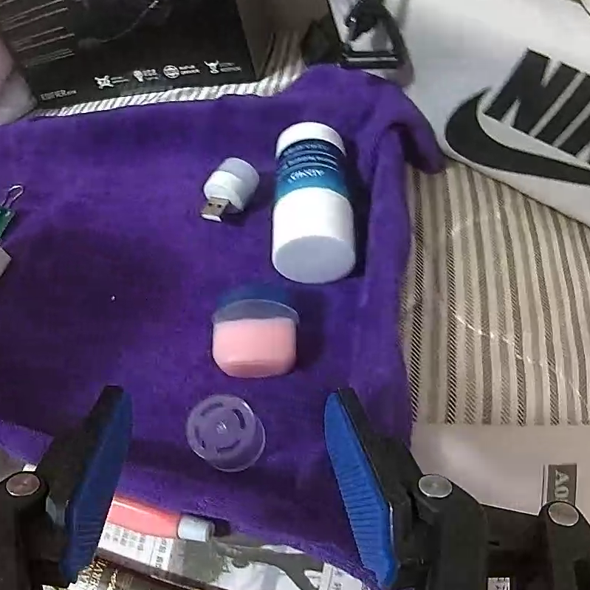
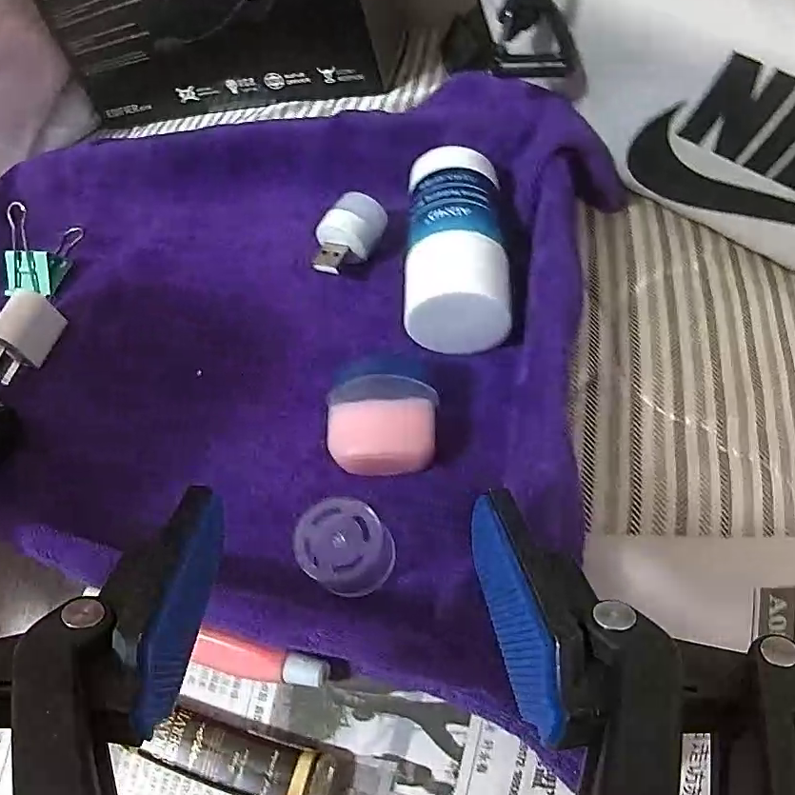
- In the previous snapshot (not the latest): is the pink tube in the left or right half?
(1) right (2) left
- 2
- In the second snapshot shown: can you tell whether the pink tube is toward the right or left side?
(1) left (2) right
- 1
